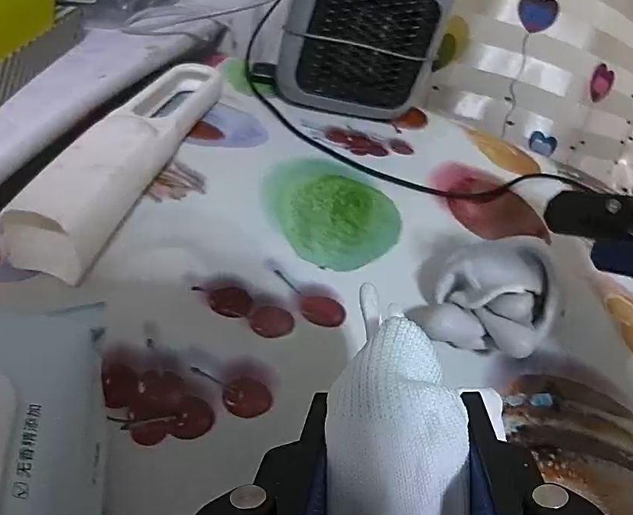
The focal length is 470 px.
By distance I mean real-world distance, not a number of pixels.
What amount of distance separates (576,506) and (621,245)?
157 mm

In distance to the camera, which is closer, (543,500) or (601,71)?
(543,500)

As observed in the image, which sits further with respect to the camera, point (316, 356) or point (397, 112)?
point (397, 112)

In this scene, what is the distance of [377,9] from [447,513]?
1.049 ft

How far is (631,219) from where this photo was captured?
13.0 centimetres

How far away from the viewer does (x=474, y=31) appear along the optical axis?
0.445 m

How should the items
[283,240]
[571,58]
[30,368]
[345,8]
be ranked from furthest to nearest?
[571,58] > [345,8] > [283,240] > [30,368]

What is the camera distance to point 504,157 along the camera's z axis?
389 millimetres

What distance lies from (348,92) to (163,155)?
16.1 centimetres

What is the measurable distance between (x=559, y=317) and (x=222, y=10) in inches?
20.67

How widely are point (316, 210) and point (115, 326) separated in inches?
5.21

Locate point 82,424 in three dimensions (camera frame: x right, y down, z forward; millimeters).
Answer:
(-63, 42, 107)

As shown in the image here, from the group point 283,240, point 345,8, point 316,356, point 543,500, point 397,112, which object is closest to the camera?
point 543,500

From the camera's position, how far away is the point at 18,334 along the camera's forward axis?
11.1cm

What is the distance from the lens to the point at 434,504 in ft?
0.266

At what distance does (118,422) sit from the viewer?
0.502 feet

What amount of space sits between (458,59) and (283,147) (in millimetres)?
276

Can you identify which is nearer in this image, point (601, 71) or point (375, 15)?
point (375, 15)

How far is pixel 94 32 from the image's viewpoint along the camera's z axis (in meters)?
0.427

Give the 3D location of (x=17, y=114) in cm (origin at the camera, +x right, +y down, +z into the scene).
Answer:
(-22.8, -10.8, 29.1)

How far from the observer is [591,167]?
524 millimetres

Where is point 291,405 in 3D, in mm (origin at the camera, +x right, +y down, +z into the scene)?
(-10, 56, 174)

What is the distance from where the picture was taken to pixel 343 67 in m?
0.333
